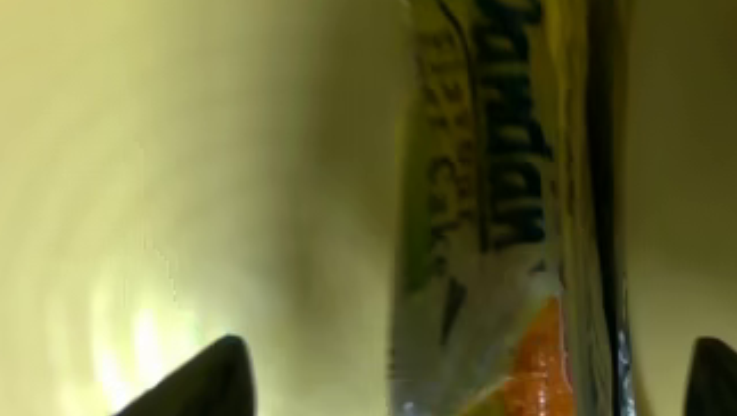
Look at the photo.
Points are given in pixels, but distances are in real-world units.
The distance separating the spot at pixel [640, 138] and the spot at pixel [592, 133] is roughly 0.01 metres.
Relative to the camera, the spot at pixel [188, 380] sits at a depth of 0.08 metres.
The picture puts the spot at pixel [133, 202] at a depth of 0.12 metres.
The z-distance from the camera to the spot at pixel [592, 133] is 0.10 metres.
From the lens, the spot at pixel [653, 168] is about 0.11 metres away.
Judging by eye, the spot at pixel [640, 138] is 0.11 metres from the camera.
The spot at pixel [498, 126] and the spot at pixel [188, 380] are 0.05 metres apart.
